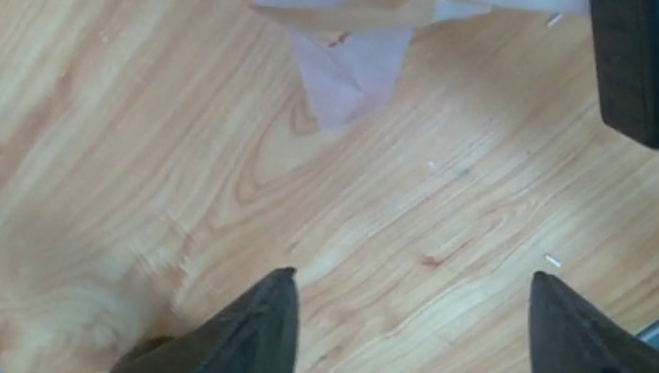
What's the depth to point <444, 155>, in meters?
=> 0.281
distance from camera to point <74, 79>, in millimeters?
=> 304
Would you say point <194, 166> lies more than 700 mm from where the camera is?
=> nope
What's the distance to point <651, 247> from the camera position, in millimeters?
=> 278
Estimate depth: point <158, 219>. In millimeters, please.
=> 326
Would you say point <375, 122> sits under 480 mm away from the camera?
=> yep
